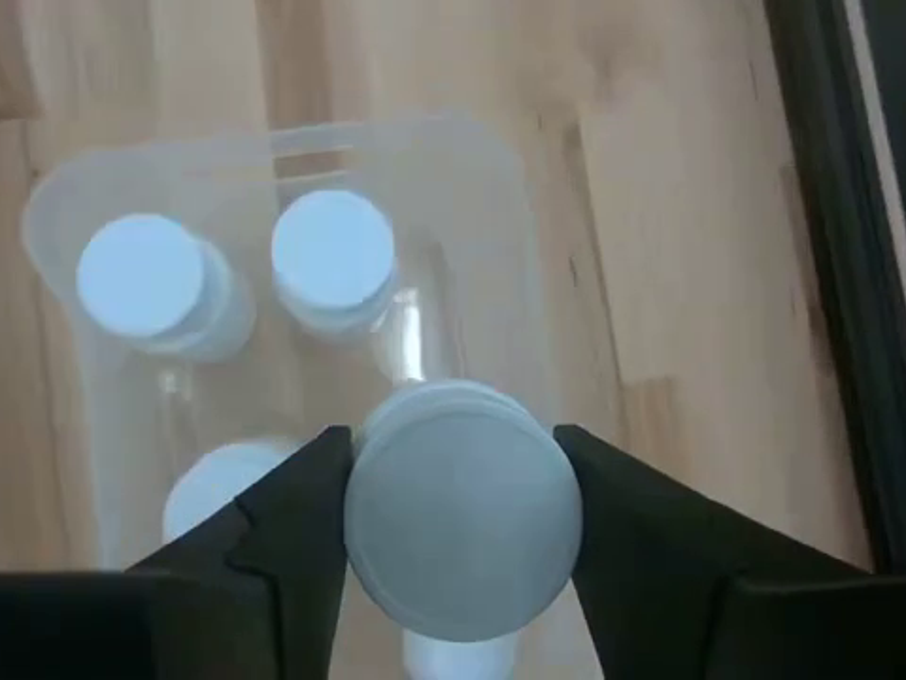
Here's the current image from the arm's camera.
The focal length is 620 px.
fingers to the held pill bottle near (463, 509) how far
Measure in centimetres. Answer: 2.2 centimetres
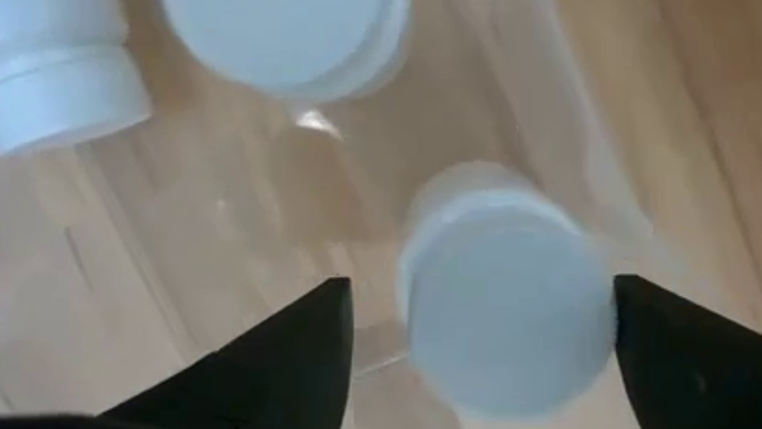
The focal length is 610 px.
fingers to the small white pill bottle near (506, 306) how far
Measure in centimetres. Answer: 0.7 centimetres
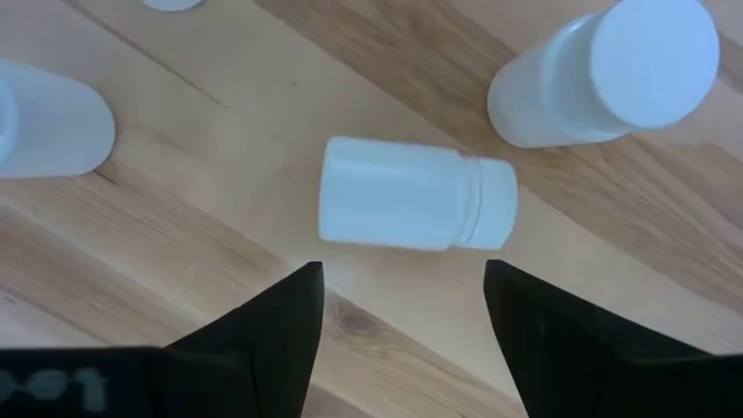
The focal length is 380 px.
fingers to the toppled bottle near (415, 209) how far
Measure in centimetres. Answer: 3.1 centimetres
